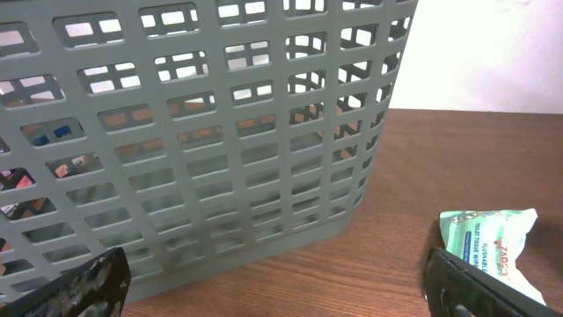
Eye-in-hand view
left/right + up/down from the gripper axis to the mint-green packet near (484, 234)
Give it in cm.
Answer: Right by 18.5 centimeters; down by 9.8 centimeters.
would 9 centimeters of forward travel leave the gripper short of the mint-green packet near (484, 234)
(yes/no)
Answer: Yes.
